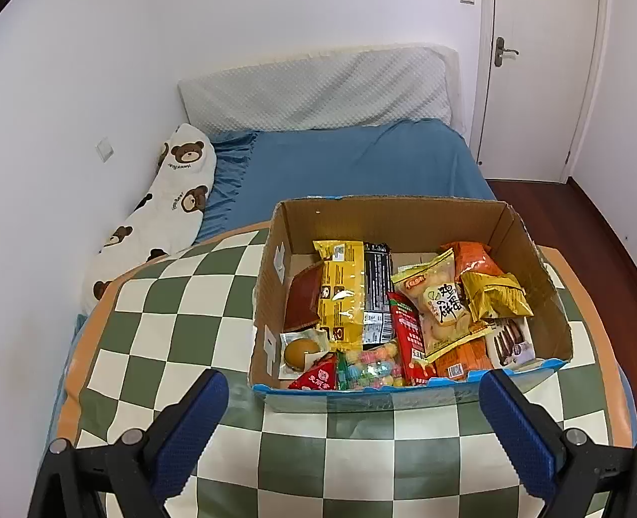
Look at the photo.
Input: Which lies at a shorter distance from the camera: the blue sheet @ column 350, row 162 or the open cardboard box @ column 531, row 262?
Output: open cardboard box
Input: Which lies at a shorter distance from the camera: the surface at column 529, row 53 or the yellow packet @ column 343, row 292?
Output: yellow packet @ column 343, row 292
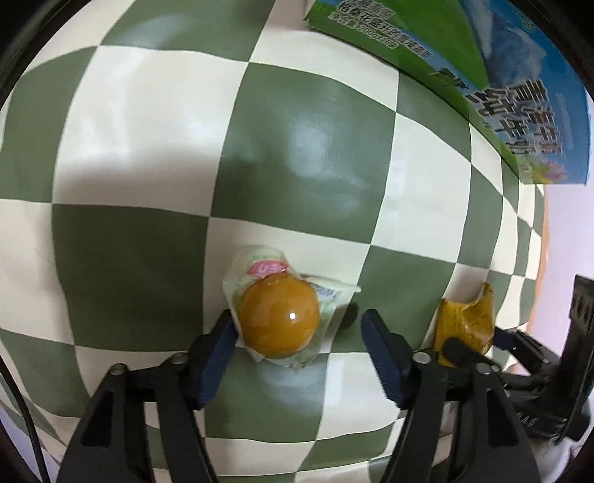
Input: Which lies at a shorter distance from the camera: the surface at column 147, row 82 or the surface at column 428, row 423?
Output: surface at column 428, row 423
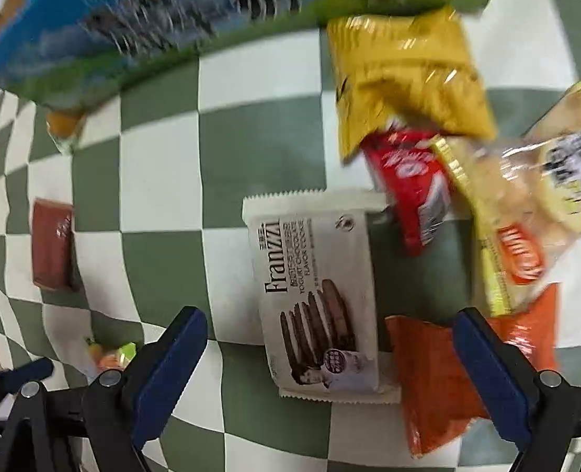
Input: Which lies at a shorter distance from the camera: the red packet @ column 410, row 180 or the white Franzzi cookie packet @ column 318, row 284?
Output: red packet
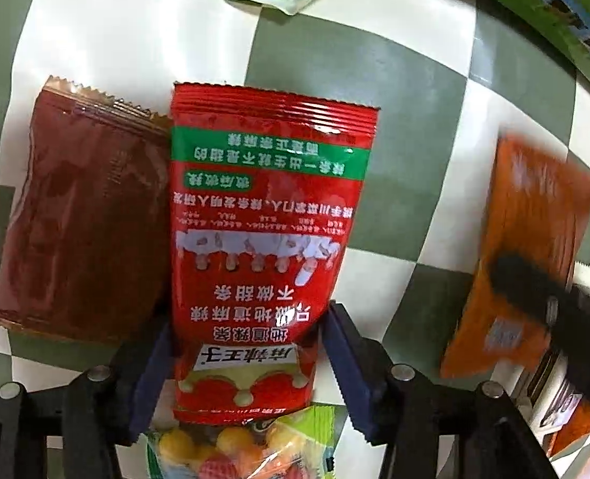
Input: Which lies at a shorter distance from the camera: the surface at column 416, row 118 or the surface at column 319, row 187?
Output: surface at column 319, row 187
